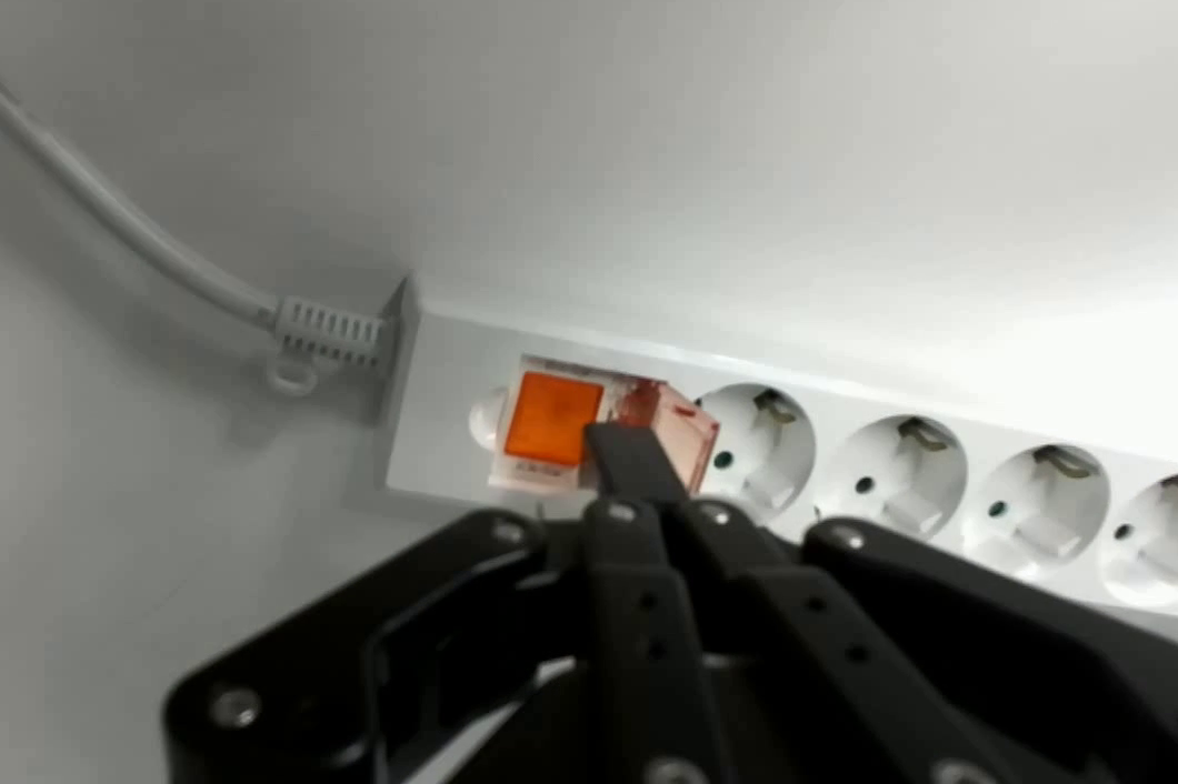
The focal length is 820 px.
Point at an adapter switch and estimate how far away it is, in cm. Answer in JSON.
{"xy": [555, 416], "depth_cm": 19.9}
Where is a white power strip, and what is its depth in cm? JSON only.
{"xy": [439, 428], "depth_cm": 19.4}
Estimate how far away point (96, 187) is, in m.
0.197
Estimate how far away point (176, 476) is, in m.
0.229
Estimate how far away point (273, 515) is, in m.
0.236
